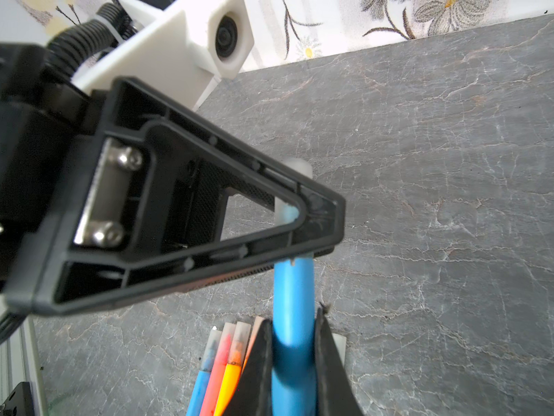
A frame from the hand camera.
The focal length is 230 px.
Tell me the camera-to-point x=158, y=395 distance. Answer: approximately 0.275 m
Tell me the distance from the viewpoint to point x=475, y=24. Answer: approximately 0.338 m
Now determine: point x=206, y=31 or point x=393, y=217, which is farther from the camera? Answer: point x=393, y=217
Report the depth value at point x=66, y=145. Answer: approximately 0.075 m
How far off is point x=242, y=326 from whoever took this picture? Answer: approximately 0.251 m
